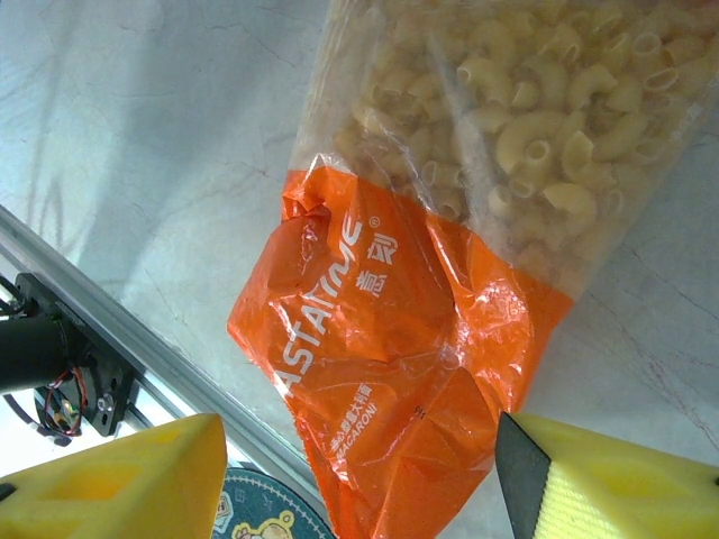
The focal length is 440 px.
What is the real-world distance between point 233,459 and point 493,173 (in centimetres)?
26.0

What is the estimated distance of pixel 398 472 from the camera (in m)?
0.185

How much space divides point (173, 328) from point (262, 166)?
0.144 metres

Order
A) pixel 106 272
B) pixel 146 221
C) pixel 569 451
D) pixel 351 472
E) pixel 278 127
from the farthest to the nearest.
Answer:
pixel 106 272 → pixel 146 221 → pixel 278 127 → pixel 351 472 → pixel 569 451

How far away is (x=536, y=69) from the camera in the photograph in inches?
6.05

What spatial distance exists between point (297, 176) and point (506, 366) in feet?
0.402

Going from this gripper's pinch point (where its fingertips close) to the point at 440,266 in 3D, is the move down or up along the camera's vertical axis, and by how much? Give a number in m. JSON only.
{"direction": "up", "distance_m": 0.037}

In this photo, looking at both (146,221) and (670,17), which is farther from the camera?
(146,221)

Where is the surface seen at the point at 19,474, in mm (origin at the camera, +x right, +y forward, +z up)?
(-51, 67, -31)

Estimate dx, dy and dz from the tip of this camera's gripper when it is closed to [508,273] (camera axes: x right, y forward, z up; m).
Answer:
(0.053, 0.064, 0.034)

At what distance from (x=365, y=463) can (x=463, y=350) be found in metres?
0.074

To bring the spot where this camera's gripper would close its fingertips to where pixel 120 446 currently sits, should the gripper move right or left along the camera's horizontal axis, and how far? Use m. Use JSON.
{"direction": "left", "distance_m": 0.042}

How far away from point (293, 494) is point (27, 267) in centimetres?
37.4

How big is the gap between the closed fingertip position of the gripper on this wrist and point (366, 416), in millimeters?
126

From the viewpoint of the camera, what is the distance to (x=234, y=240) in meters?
0.298

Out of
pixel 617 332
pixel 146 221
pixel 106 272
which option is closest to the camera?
pixel 617 332

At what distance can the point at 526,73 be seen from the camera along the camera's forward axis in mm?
155

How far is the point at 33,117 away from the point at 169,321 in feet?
0.921

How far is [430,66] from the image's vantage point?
169 mm

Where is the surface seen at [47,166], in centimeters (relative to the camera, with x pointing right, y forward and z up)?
(-29.7, 42.3, 10.1)

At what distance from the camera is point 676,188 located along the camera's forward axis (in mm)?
173

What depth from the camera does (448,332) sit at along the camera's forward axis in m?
0.193

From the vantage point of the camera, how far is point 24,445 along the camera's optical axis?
46.3 centimetres

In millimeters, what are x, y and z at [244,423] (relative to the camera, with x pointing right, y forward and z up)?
(-75, 299, -104)

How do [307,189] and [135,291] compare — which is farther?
[135,291]

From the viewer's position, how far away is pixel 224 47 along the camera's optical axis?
0.976ft

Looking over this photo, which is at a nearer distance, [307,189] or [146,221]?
[307,189]
